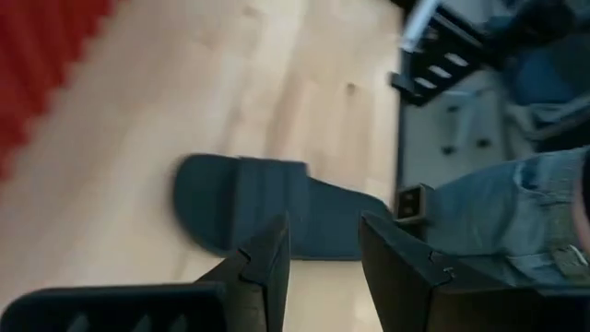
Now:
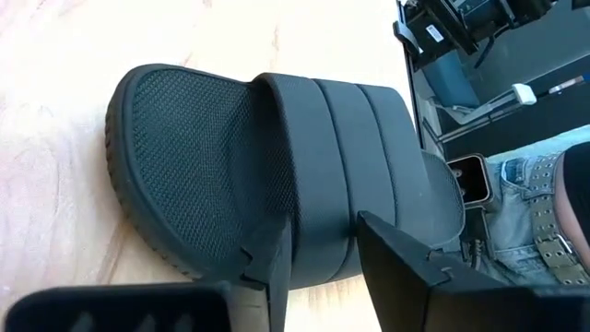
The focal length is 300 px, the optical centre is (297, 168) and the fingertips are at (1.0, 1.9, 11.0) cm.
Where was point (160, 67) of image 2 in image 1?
[199, 154]
